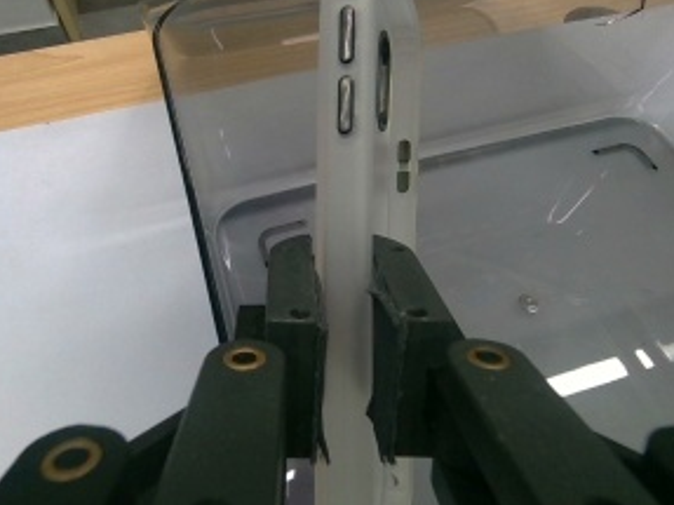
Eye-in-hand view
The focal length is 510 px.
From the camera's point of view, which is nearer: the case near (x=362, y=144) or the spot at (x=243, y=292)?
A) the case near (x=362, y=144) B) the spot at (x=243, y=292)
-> A
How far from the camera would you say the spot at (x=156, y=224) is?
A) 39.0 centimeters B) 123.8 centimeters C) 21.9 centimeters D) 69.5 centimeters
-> C
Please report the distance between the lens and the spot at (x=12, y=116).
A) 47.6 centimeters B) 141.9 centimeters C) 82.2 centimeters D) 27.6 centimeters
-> D
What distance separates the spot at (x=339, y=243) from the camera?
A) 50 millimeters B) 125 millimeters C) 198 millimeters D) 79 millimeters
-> D
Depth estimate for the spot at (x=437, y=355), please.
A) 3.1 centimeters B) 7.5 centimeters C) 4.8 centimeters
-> B
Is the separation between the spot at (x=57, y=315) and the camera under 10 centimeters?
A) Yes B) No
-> B
